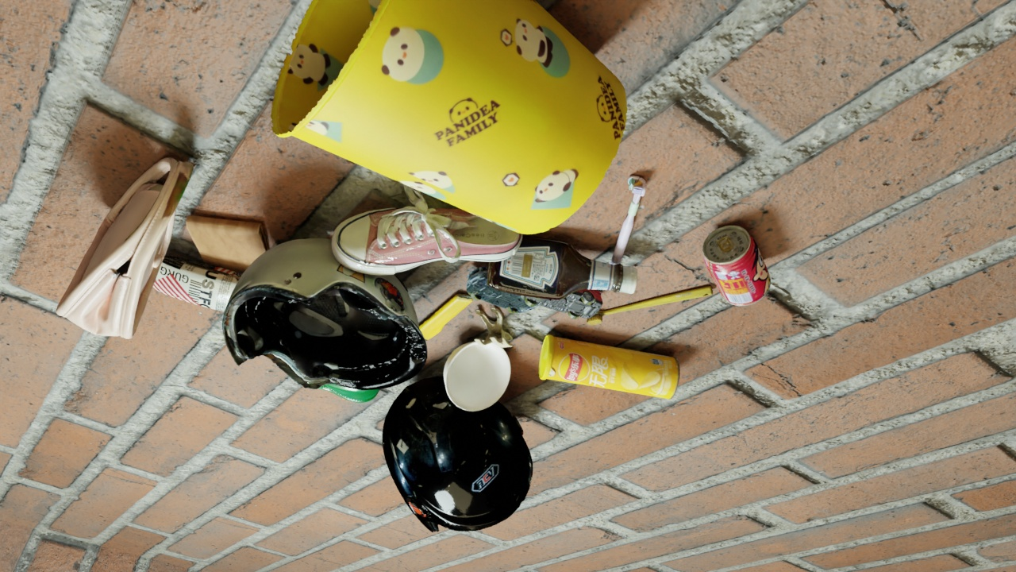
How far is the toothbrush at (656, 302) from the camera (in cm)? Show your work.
Edge pixels: (587, 320), (713, 288)
Real size across the view ≈ 18.9 cm
Apparent size = √((713 - 587)² + (320 - 288)²) = 130 px
Focal length ≈ 730 px
Distance = focal length · real size / apparent size = 730 · 18.9 / 130 = 106.1 cm
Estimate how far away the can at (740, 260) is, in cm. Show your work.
Edge pixels: (718, 227), (752, 303)
Real size across the view ≈ 10.6 cm
Apparent size = √((752 - 718)² + (303 - 227)²) = 83 px
Distance = focal length · real size / apparent size = 730 · 10.6 / 83 = 93.2 cm
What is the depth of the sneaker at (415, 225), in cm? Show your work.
Edge pixels: (334, 256), (519, 234)
Real size across the view ≈ 23.1 cm
Apparent size = √((519 - 334)² + (256 - 234)²) = 186 px
Distance = focal length · real size / apparent size = 730 · 23.1 / 186 = 90.7 cm
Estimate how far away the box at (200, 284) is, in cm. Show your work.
Edge pixels: (157, 273), (232, 293)
Real size across the view ≈ 11.2 cm
Apparent size = √((232 - 157)² + (293 - 273)²) = 78 px
Distance = focal length · real size / apparent size = 730 · 11.2 / 78 = 104.8 cm
